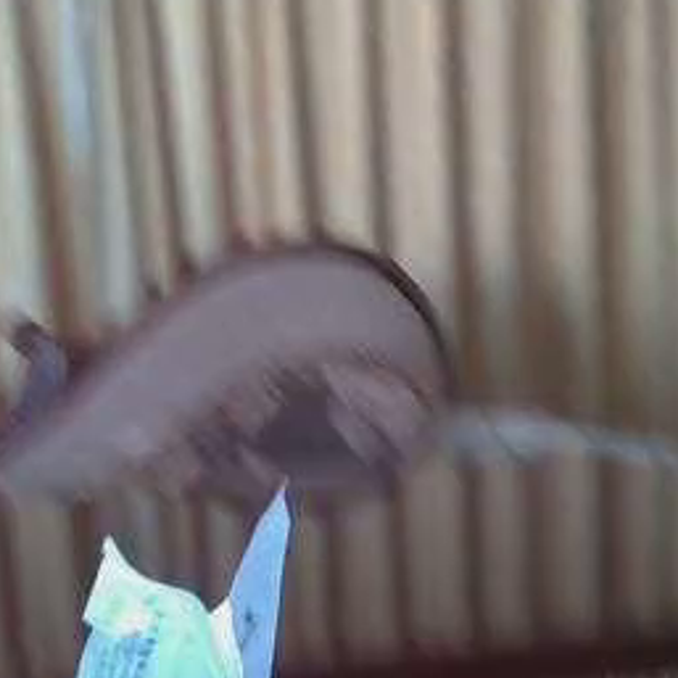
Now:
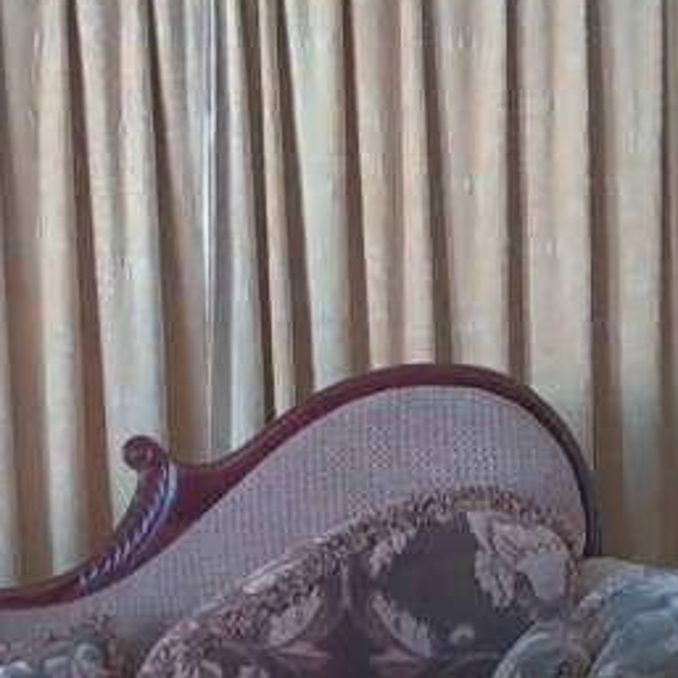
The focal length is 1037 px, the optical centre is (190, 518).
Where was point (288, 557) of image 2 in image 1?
[170, 426]
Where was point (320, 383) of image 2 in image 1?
[196, 257]
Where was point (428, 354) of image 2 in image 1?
[298, 225]
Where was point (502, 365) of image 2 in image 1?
[367, 233]
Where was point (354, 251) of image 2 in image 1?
[225, 135]
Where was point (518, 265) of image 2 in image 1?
[382, 145]
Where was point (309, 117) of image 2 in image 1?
[176, 0]
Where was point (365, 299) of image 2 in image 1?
[237, 182]
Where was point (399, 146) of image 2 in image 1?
[265, 28]
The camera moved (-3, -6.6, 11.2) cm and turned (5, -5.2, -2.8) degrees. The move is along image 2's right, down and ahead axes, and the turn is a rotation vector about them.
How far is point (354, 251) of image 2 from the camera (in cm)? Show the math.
Match in image 1: (225, 135)
Lens distortion: small
Without the rotation = (225, 135) rotated by (-5, 5.2, 2.8) degrees = (334, 237)
Disparity in x = 334 - 354 = -20 px
Pixels from centre = 334 - 190 = 144 px
Depth = (focal length * move right - pixels from centre * move ahead) / disparity = (1037 * (-3) - 144 * 11.2) / (-20) = (-3111 - 1612.8) / (-20) = -4723.8 / (-20) = 236.2 cm
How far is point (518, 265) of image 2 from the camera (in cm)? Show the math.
Match in image 1: (382, 145)
Lens distortion: small
Without the rotation = (382, 145) rotated by (-5, 5.2, 2.8) degrees = (491, 249)
Disparity in x = 491 - 518 = -27 px
Pixels from centre = 491 - 190 = 301 px
Depth = (focal length * move right - pixels from centre * move ahead) / disparity = (1037 * (-3) - 301 * 11.2) / (-27) = (-3111 - 3371.2) / (-27) = -6482.2 / (-27) = 240.1 cm
